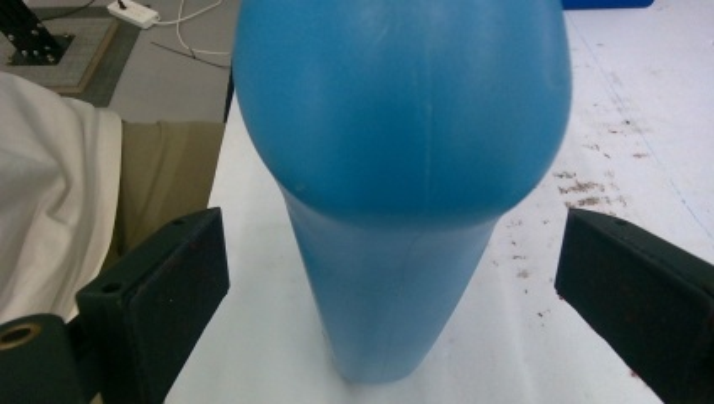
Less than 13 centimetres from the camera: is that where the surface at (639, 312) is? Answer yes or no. Yes
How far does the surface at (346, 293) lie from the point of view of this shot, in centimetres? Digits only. 7.9
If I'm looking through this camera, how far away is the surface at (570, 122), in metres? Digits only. 0.267
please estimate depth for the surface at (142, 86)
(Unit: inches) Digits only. 48.5
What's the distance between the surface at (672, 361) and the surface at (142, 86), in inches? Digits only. 57.7
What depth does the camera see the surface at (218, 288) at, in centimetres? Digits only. 8.9
